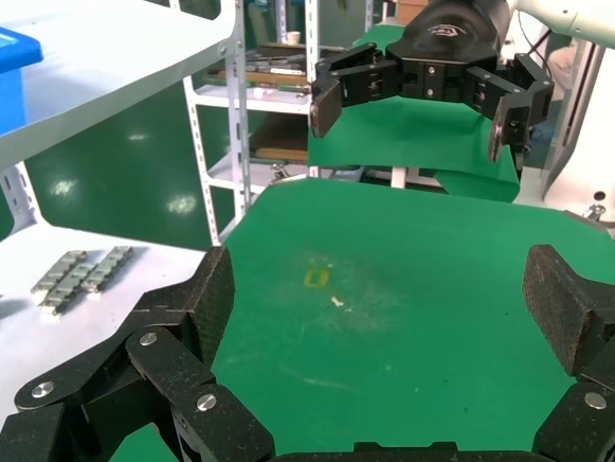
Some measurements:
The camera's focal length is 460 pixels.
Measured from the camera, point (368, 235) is 72 cm away.
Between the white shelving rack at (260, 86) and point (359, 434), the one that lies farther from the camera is the white shelving rack at (260, 86).
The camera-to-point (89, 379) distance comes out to 10 cm.
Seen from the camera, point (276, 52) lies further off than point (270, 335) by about 97 cm.
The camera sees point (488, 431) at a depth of 45 cm.
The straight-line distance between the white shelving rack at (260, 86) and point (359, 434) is 122 cm.
